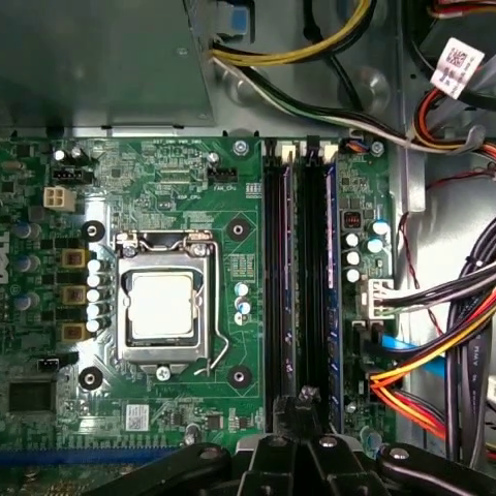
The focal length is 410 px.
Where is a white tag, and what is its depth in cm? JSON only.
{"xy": [460, 59], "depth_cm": 14.5}
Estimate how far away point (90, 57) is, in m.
0.155
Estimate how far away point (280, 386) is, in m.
0.207
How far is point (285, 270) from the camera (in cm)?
21.0
